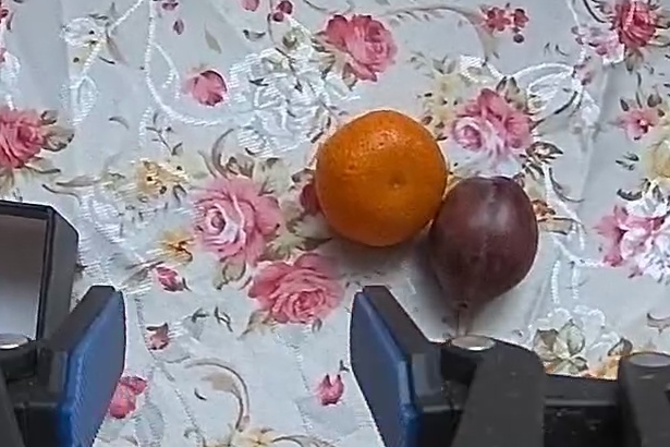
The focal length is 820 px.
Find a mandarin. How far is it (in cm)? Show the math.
Location: (380, 165)
Edges: (321, 209), (439, 149)
Span in the image = √((439 − 321)² + (209 − 149)²) = 132 px
Actual span ≈ 3.9 cm
Depth = focal length × actual span / span in the image = 820 × 3.9 / 132 = 24.2 cm
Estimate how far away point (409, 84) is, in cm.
27.3
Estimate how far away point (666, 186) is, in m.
0.259
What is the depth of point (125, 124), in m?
0.269
